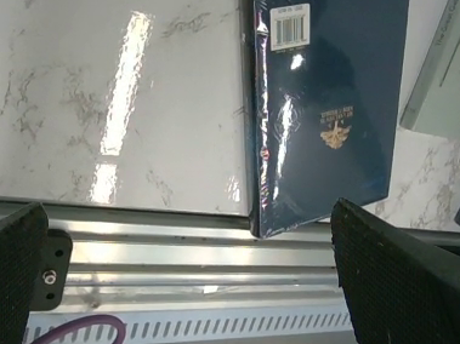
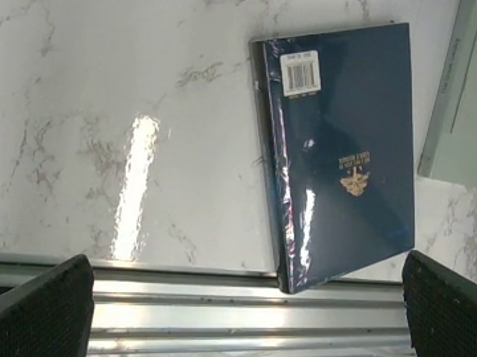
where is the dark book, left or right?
right
